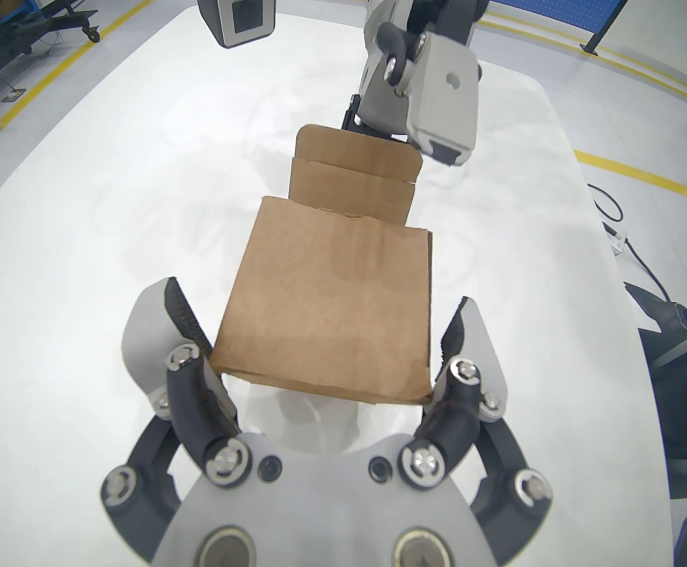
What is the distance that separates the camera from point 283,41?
342mm

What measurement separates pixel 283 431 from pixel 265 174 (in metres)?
0.21

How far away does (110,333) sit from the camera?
161mm

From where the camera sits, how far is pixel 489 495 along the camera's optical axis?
6.6cm

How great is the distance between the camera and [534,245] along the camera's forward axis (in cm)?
23.4

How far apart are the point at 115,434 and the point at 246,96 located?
0.33 m

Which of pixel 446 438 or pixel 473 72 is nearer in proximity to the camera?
pixel 446 438

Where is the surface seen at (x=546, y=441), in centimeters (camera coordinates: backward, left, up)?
(-16.1, -14.6, -10.3)

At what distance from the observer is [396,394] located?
88 mm

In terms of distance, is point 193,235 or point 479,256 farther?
point 479,256

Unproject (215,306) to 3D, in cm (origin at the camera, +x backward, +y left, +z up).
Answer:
(-17.6, 7.8, -1.3)

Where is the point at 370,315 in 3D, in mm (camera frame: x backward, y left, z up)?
(-97, -16, -11)

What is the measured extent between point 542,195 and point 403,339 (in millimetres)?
290

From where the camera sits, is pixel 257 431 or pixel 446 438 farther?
pixel 257 431

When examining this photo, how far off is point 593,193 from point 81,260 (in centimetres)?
178.3

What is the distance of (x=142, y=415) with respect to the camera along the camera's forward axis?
0.14 meters

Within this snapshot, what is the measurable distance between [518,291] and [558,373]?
68 mm

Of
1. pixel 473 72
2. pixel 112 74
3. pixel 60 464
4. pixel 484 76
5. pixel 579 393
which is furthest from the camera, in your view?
pixel 484 76

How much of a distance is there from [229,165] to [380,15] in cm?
16.4

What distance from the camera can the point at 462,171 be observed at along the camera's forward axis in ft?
0.87

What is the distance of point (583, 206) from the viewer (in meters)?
0.27

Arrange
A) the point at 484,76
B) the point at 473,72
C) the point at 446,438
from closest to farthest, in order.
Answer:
the point at 446,438
the point at 473,72
the point at 484,76

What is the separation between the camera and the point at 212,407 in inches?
2.81
